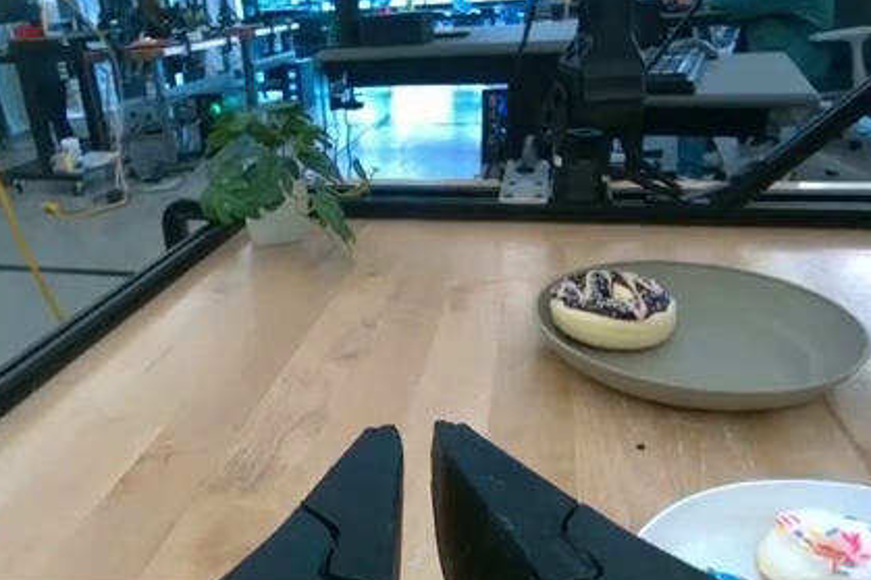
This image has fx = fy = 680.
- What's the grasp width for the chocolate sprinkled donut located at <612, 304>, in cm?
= 7.8
